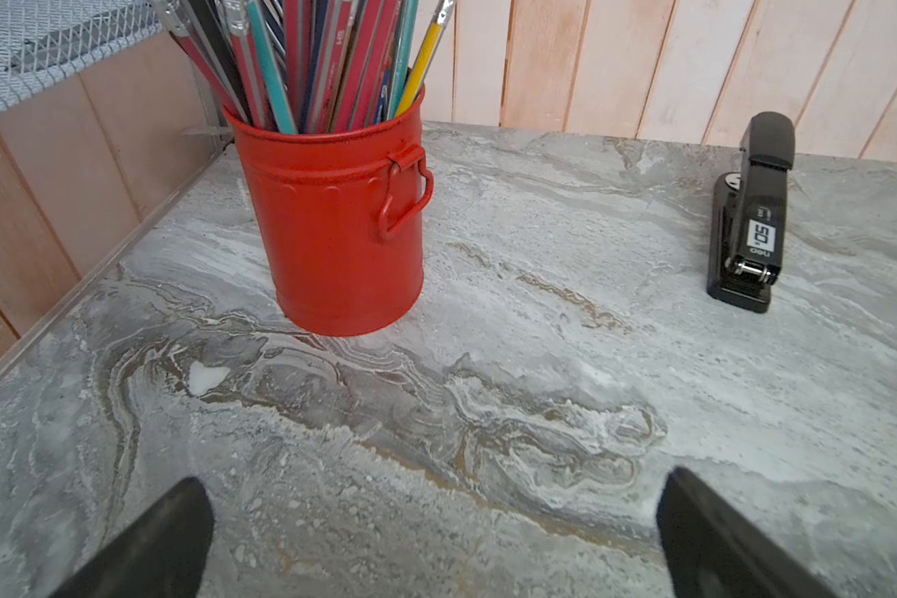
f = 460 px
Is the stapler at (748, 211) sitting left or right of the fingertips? Hmm, right.
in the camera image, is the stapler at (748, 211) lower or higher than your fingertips The stapler at (748, 211) is higher in the camera image.
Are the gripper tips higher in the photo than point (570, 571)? Yes.
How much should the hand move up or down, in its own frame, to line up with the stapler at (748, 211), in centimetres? Go 2.5 cm down.
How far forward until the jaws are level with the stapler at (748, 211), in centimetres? Estimated 19.1 cm.
